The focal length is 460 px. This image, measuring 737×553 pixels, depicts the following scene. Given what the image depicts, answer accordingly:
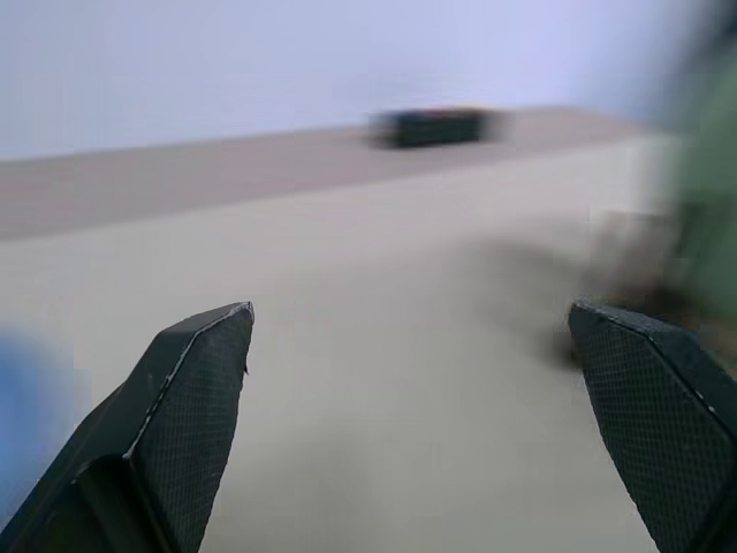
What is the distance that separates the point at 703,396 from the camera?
62 millimetres

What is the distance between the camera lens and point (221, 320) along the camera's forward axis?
3.29 inches

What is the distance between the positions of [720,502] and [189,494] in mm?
74

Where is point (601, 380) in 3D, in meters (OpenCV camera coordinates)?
(0.045, 0.020, 0.088)

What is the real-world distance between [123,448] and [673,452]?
0.076m

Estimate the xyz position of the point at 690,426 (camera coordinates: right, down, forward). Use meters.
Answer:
(0.045, 0.021, 0.063)

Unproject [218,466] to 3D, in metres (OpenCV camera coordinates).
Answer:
(-0.026, 0.033, 0.079)

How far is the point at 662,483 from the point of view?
0.228 feet

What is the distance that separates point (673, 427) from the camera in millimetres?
67

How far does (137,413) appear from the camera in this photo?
0.198 feet

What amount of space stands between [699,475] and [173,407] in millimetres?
73

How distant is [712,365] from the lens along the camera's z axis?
67mm

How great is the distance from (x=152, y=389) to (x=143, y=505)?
0.015 meters

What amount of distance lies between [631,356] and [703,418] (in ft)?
0.057

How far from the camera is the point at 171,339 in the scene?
0.073 m

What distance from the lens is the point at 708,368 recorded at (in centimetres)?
6.7

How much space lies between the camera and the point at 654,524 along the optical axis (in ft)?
0.235
